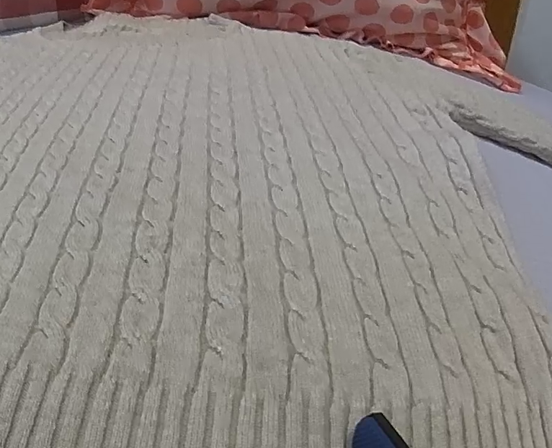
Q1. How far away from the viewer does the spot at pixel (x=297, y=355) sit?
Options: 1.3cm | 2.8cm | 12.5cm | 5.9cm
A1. 12.5cm

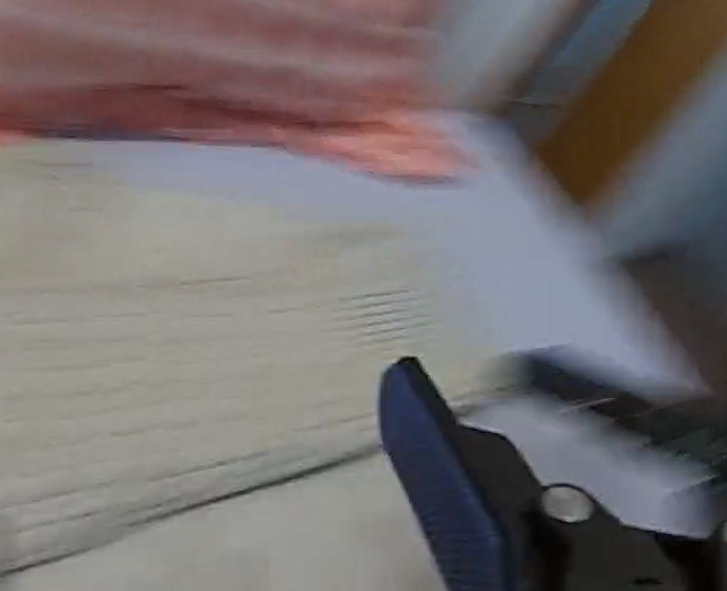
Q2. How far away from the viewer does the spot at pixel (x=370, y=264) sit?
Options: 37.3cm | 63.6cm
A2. 37.3cm

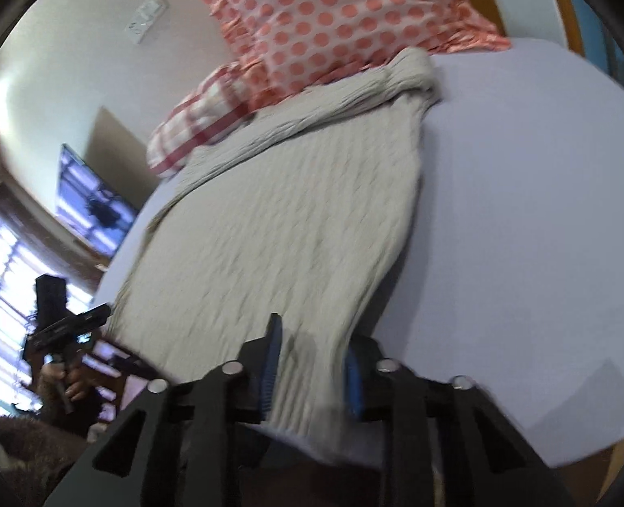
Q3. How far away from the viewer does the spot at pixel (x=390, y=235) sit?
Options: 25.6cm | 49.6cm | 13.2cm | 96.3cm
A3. 13.2cm

